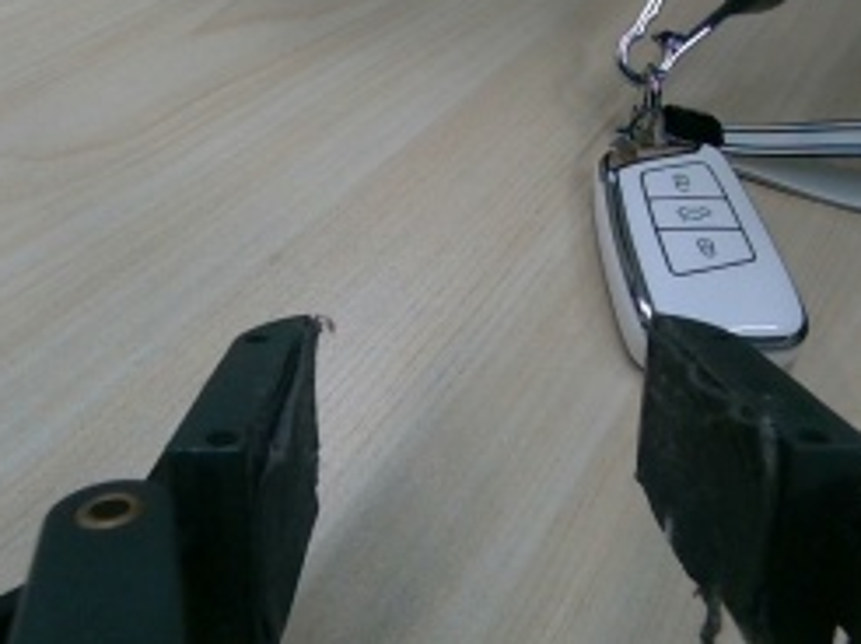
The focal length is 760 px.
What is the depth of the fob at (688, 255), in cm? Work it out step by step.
Actual size ~ 3.8 cm
Edges: (603, 255), (775, 255)
Size in pixels = 775 - 603 = 172 px
Depth = focal length * actual size / size in pixels = 760 * 3.8 / 172 = 16.8 cm
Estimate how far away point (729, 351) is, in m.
0.089
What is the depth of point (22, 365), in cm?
14.2
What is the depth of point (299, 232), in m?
0.174
